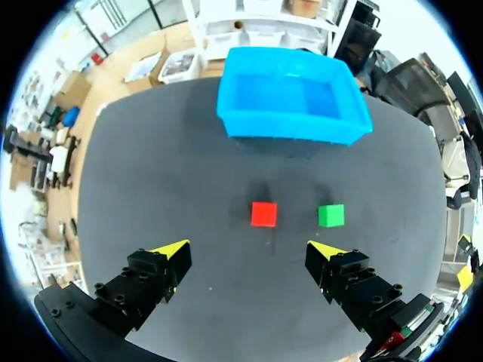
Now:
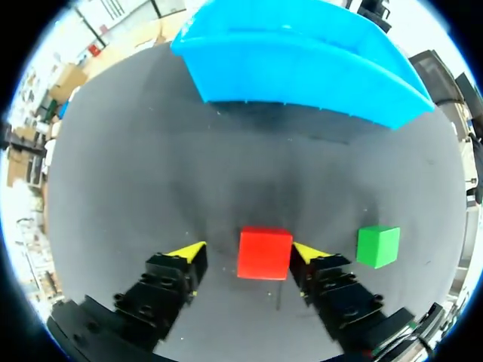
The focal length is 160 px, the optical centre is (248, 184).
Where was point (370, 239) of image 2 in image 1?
[322, 210]
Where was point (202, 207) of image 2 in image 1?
[230, 193]
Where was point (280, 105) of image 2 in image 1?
[271, 138]
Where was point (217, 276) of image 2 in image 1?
[237, 231]
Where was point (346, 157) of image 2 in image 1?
[308, 166]
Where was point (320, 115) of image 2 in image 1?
[294, 142]
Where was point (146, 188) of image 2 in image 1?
[196, 184]
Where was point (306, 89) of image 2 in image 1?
[284, 130]
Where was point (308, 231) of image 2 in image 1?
[285, 206]
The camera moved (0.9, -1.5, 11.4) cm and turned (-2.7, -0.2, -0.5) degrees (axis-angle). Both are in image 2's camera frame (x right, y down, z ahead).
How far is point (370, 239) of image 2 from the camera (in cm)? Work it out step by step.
Match in image 1: (322, 210)
Lens distortion: too large to triangulate
Depth by eye ≈ 9.4 cm
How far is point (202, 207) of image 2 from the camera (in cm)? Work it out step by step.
Match in image 1: (230, 193)
Lens distortion: small
With the camera's turn undone = (230, 193) rotated by (2.7, 0.2, 0.5) degrees = (231, 185)
Shift in x = 231 - 202 = 29 px
Pixels from centre = 231 - 248 = -17 px
Depth = (focal length * move right - pixels from centre * move ahead) / shift = (160 * 0.9 - (-17) * 11.4) / 29 = (144 - (-193.8)) / 29 = 337.8 / 29 = 11.6 cm
